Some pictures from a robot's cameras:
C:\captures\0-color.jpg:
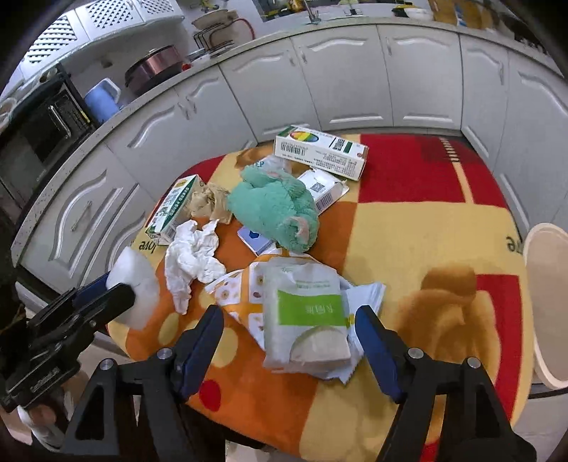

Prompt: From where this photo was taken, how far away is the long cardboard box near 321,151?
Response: approximately 8.5 inches

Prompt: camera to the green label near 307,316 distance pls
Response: approximately 5.0 inches

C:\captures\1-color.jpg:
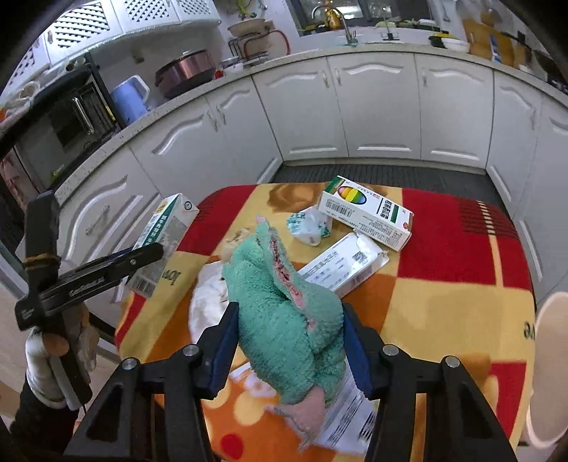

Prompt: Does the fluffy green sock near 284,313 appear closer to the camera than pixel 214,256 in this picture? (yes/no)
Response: yes

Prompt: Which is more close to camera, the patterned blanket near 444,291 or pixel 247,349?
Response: pixel 247,349

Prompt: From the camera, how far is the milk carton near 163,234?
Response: approximately 8.2 inches

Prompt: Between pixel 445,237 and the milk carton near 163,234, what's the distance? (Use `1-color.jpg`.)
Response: approximately 12.7 inches

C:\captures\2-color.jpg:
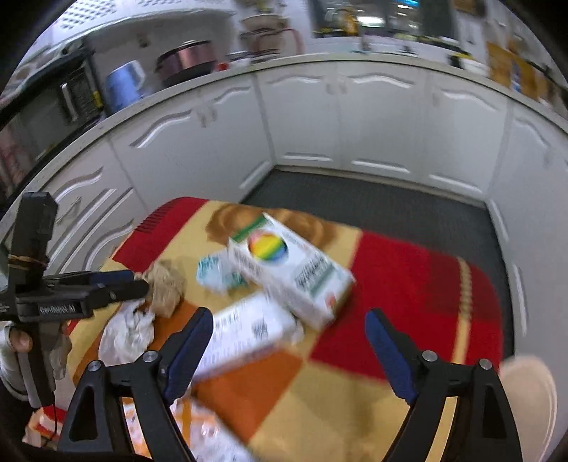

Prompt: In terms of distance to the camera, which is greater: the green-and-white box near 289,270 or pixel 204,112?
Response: pixel 204,112

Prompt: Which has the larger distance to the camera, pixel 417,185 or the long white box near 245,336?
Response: pixel 417,185

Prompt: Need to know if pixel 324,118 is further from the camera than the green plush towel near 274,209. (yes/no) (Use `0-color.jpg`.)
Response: yes

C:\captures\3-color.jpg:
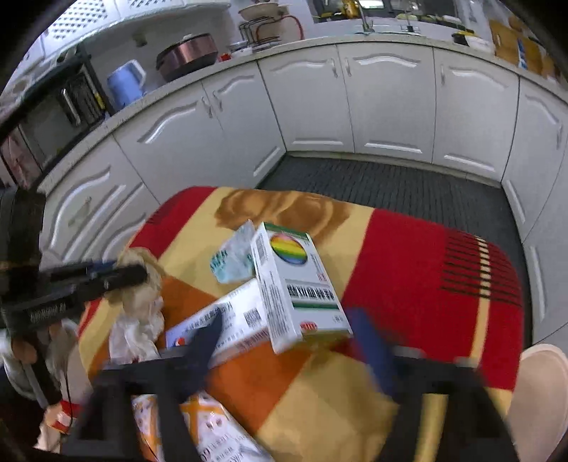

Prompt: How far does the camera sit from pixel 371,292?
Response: approximately 6.8 inches

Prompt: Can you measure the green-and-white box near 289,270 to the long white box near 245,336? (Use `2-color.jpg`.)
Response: approximately 2.6 inches

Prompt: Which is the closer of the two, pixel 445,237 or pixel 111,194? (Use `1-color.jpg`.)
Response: pixel 445,237

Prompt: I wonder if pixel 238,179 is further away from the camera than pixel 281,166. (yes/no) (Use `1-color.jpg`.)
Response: no

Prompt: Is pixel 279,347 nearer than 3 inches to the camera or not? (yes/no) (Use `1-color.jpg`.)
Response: no

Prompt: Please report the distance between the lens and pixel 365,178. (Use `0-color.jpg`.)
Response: approximately 9.2 inches

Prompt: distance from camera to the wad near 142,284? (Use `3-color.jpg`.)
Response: approximately 6.3 inches

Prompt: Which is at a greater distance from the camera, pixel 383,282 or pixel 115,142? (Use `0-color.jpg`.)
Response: pixel 115,142

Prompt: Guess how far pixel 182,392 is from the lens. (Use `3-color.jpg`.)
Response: approximately 2.5 inches

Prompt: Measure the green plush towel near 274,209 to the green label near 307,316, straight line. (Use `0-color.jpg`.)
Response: approximately 3.2 inches

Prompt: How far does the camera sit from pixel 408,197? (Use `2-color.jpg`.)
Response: approximately 41.0 inches

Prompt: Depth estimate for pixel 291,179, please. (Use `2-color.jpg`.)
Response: approximately 52.0 inches

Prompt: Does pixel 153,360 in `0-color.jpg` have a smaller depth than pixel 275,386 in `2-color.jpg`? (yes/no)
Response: yes

